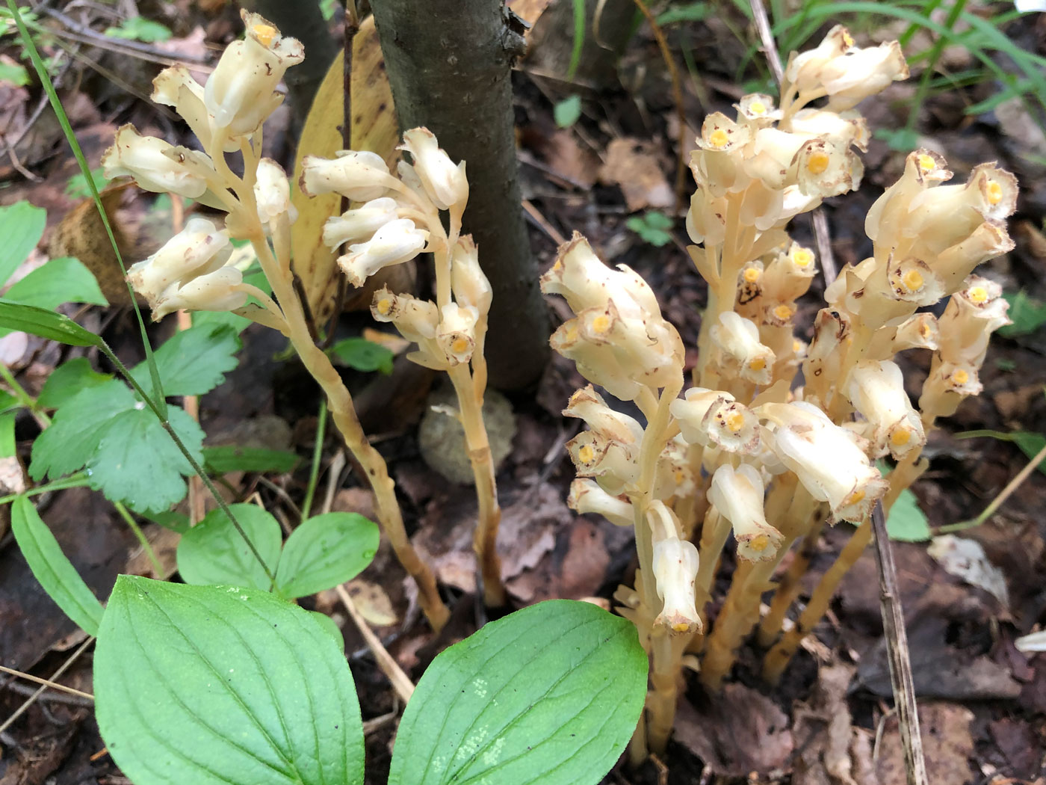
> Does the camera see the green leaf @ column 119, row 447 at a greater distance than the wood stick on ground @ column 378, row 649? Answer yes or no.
No
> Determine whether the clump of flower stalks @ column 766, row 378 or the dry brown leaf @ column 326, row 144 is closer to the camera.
The clump of flower stalks
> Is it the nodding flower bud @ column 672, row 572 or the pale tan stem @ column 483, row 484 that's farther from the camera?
The pale tan stem
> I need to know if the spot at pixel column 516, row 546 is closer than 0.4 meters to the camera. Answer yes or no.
Yes
